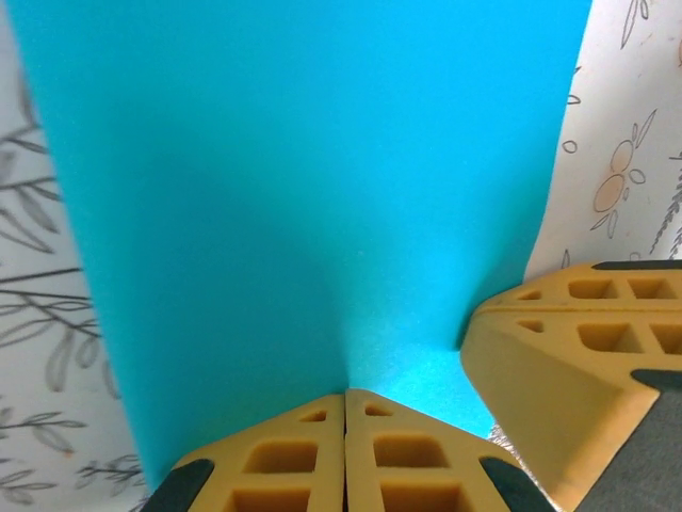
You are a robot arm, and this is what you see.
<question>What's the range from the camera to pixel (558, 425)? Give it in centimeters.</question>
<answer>8.1 cm</answer>
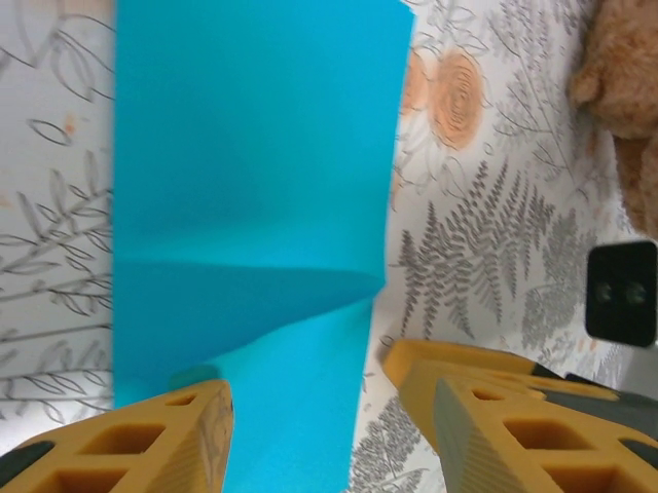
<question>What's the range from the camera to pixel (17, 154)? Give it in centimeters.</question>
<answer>8.2 cm</answer>
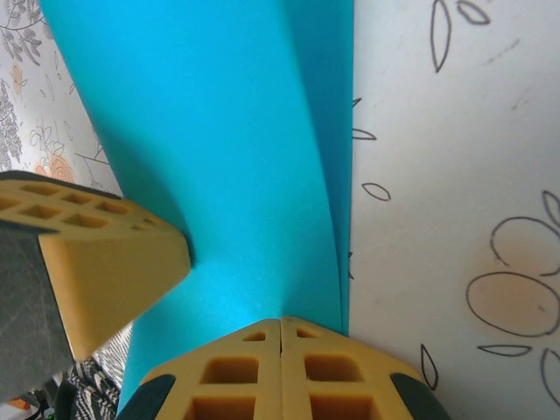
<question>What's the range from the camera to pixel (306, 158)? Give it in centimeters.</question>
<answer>7.3 cm</answer>
